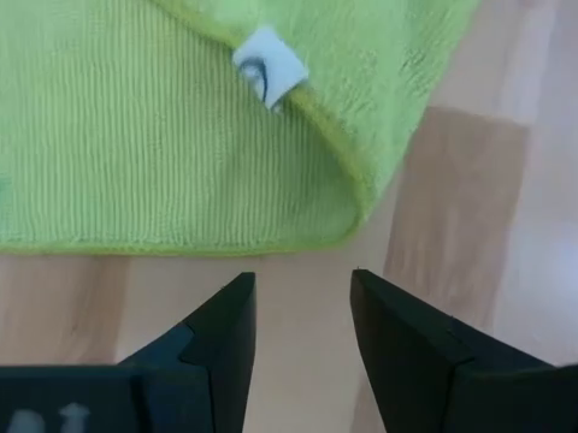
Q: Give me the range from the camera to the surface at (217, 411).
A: 0.060 meters
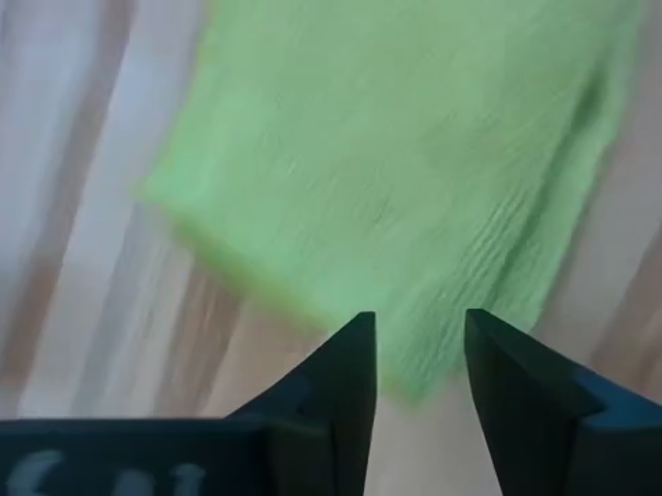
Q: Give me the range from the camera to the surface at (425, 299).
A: 0.161 meters
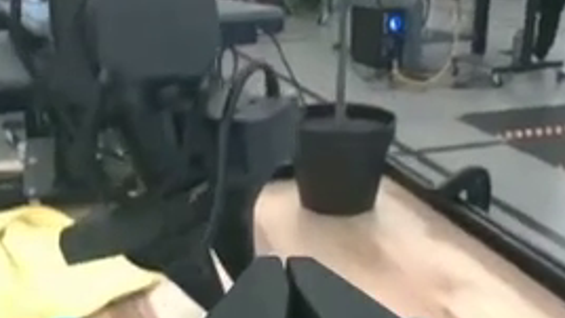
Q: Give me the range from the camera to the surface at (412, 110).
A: 4.277 meters
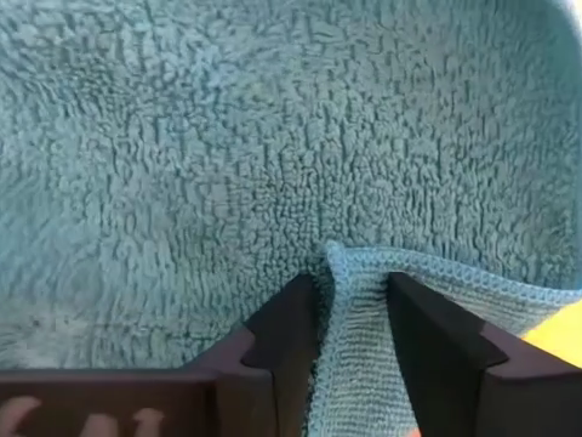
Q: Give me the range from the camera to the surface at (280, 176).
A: 0.106 meters
